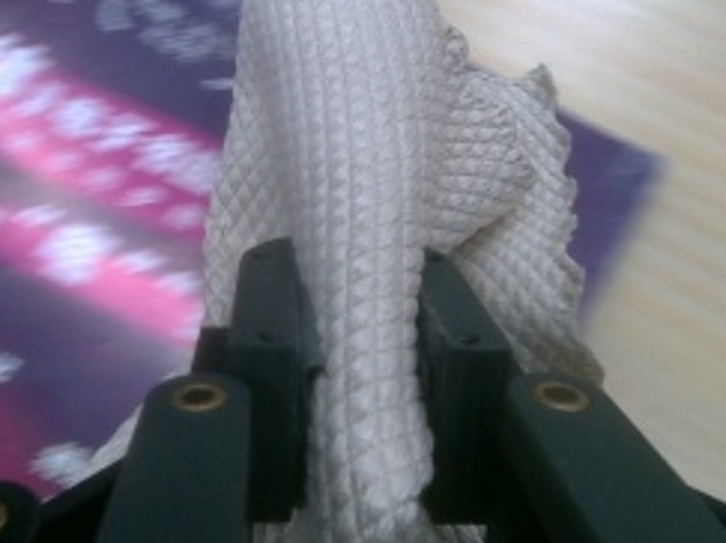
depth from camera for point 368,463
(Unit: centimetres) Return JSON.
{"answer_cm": 6.9}
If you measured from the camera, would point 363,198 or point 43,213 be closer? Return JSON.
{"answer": "point 363,198"}
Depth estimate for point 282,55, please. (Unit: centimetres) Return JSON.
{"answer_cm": 8.5}
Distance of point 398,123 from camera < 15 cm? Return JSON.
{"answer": true}
